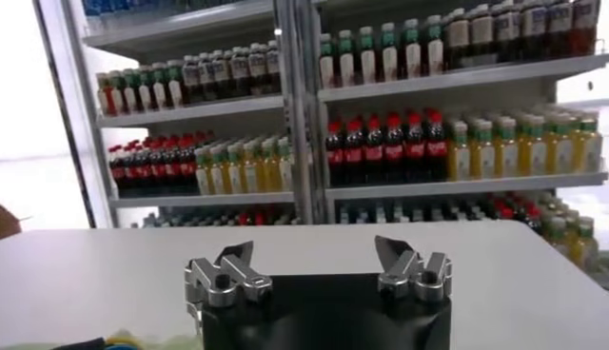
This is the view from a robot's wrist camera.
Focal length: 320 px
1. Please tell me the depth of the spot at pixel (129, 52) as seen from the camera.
1544 mm
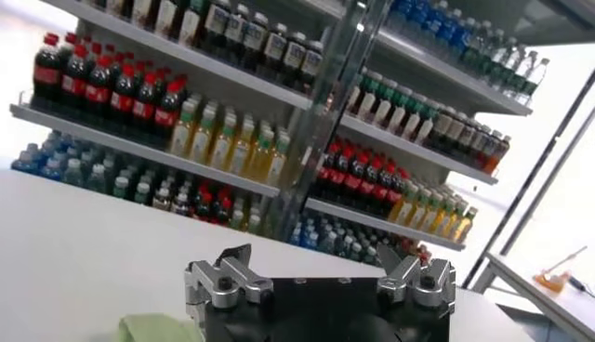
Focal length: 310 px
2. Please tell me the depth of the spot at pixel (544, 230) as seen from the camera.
2516 mm
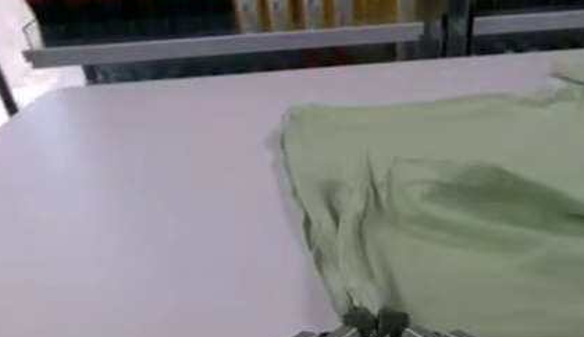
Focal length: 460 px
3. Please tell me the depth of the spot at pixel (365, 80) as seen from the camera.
538 mm
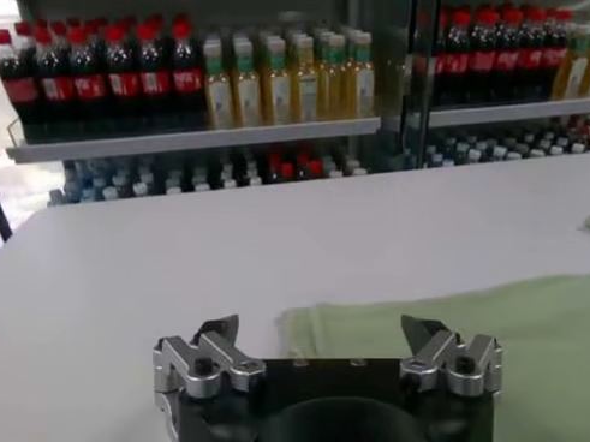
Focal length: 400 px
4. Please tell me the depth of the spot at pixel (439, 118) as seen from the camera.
1056 mm
